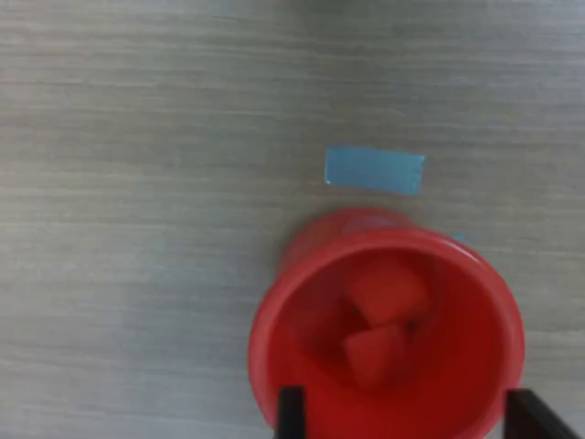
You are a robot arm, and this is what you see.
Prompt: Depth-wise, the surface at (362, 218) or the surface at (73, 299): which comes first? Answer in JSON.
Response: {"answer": "surface at (362, 218)"}

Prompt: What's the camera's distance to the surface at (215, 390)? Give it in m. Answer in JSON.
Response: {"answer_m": 0.278}

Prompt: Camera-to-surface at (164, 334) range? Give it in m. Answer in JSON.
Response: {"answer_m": 0.270}

